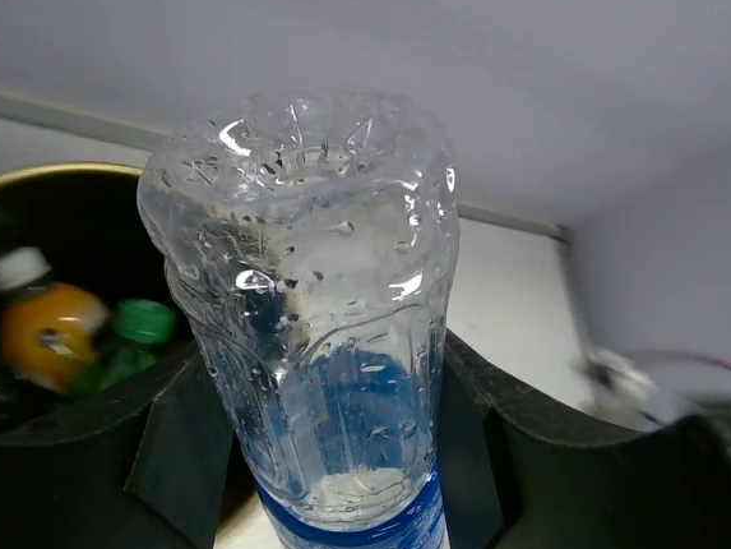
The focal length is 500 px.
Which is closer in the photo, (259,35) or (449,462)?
(449,462)

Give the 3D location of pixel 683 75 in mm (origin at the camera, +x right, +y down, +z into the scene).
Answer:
(385, -241, 611)

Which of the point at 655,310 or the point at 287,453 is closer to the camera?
the point at 287,453

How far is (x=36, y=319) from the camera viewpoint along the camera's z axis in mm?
304

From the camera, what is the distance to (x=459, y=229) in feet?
2.577

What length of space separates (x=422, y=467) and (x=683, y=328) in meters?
0.807

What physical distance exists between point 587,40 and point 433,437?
555 millimetres

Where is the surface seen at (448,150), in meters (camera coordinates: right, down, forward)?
(0.112, -0.169, 0.681)

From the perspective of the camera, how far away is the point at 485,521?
0.272ft

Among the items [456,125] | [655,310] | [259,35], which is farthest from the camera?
[655,310]

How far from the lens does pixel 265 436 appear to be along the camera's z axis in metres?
0.115

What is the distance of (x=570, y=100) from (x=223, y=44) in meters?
0.424

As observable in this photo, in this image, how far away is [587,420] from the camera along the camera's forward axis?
3.03 inches

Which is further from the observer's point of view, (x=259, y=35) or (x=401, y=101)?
(x=401, y=101)

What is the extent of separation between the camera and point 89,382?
298 millimetres

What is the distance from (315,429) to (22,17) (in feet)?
1.749

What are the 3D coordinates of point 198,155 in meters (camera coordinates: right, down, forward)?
(-0.039, -0.028, 0.115)

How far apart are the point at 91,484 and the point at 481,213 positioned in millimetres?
859

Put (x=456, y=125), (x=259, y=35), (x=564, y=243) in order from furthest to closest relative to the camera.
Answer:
(x=564, y=243)
(x=456, y=125)
(x=259, y=35)

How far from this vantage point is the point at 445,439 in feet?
0.386

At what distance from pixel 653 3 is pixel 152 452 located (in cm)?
61.9

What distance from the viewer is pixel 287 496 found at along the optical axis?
12.5 cm

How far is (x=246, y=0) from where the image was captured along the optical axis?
0.460 metres
